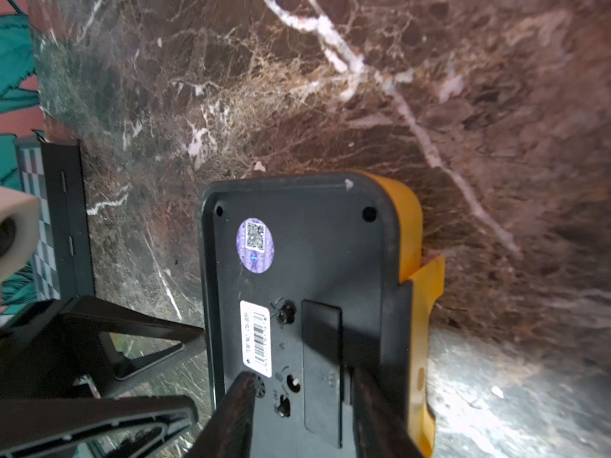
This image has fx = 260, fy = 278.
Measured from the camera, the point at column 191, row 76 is 18.1 centimetres away.
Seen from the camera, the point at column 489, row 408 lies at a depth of 10.2 centimetres.
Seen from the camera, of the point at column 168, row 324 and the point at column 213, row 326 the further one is the point at column 168, row 324.
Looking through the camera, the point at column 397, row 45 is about 10.7 centimetres away.
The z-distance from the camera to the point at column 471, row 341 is 10.4 centimetres.
